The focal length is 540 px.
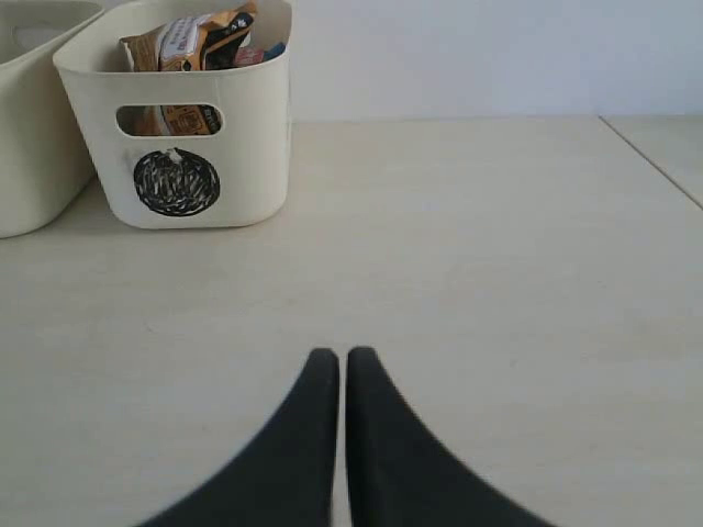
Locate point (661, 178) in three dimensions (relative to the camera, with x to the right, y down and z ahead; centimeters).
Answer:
(31.9, -6.3, 55.9)

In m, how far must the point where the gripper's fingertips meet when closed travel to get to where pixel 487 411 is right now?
0.231

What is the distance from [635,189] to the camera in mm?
540

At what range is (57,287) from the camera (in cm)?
41.7

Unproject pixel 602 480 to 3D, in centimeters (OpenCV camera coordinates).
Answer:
(13.4, 12.7, 29.0)

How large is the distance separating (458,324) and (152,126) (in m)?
0.295

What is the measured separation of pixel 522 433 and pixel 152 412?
21.7 cm

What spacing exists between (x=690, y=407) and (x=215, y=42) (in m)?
0.451

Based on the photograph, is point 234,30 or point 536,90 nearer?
point 234,30

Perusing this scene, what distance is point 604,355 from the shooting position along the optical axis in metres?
0.361

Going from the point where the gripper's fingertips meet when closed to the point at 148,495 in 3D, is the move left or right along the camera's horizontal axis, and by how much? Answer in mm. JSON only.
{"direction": "left", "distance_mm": 103}

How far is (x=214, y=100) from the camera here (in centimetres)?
39.7

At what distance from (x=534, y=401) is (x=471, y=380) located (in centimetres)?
3.8

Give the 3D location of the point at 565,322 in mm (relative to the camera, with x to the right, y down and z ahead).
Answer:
(153, 58, 386)

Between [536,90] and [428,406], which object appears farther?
[536,90]

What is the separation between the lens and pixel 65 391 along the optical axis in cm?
33.6

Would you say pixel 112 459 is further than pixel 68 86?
No

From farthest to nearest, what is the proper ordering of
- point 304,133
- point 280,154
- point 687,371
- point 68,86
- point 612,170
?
1. point 304,133
2. point 612,170
3. point 280,154
4. point 68,86
5. point 687,371

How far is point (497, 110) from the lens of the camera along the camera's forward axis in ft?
2.233

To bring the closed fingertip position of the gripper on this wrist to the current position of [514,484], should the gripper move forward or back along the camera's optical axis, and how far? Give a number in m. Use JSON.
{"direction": "forward", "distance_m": 0.167}

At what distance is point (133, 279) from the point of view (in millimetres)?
425

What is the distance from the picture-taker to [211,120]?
1.456ft

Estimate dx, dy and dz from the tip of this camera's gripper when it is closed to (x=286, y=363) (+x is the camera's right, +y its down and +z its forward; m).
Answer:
(-0.041, 0.049, 0.234)

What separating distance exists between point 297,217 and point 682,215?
1.159 feet

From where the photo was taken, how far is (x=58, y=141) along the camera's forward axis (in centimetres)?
47.4

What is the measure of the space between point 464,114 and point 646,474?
48.2 centimetres

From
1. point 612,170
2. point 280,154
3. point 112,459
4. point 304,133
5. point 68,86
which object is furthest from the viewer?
point 304,133
